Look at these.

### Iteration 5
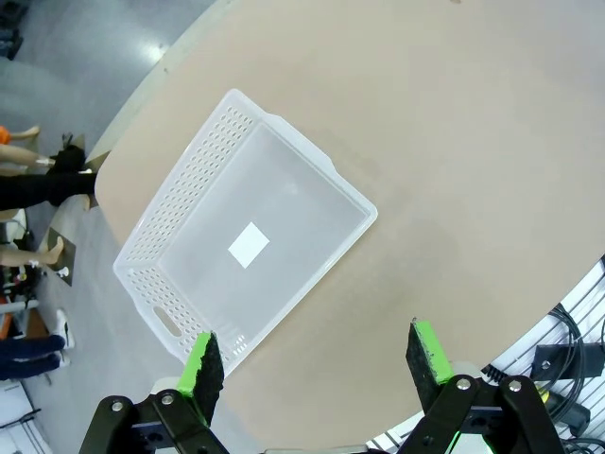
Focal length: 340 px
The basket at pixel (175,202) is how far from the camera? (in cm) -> 41.4
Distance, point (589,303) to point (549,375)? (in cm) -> 13.3
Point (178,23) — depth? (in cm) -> 152.2
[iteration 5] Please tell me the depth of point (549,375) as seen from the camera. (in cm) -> 41.1
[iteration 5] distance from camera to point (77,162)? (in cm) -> 170.2

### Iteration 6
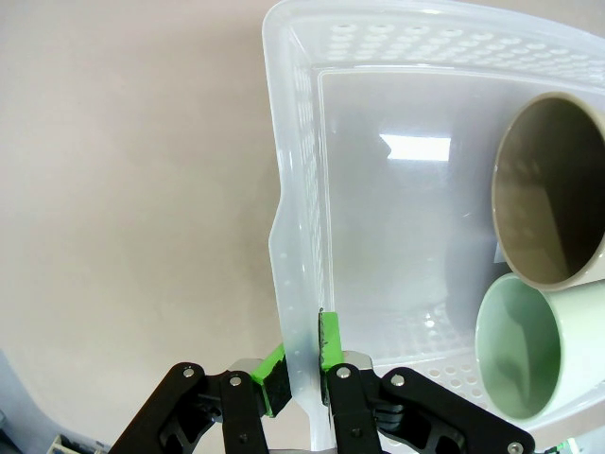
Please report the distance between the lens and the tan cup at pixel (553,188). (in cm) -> 15.7
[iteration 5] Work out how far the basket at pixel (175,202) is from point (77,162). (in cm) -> 178.6
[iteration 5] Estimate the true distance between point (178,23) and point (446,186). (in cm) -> 179.0
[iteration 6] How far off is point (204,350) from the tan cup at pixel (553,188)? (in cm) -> 25.9
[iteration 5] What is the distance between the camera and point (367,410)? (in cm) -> 38.5
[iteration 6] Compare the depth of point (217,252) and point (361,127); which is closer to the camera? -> point (361,127)
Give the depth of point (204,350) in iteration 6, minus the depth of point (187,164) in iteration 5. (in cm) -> -14.0
